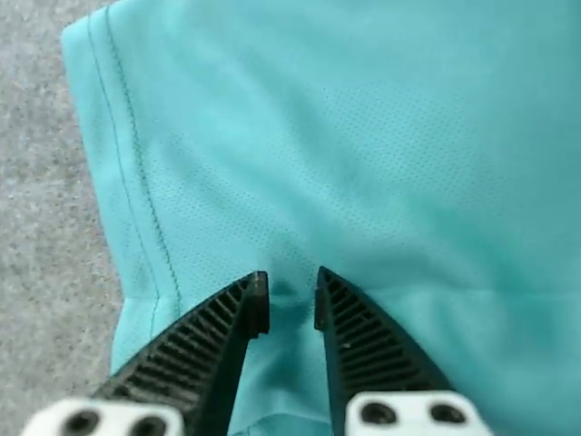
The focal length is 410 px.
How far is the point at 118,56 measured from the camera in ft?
0.47

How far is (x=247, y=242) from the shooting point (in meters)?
0.13

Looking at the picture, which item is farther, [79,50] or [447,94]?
[79,50]

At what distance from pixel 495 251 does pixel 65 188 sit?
144 millimetres

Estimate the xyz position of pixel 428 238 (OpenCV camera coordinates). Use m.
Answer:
(0.042, 0.007, 0.117)

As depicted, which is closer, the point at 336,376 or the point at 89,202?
the point at 336,376

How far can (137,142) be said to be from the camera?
14.0 cm

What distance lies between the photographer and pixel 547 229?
11.1 centimetres

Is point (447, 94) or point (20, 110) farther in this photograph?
point (20, 110)

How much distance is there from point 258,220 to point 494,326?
0.240 ft

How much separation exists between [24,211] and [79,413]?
0.360ft

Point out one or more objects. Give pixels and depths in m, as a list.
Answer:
- teal shirt [363,136]: 0.123 m

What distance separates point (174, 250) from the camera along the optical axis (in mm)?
136

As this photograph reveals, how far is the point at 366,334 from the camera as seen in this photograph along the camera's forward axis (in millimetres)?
96

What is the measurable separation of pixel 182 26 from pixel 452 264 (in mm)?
112

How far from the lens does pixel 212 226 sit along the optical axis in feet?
0.44

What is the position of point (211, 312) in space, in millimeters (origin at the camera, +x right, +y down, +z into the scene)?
(-18, 25, 106)

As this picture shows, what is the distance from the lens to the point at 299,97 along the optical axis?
128mm
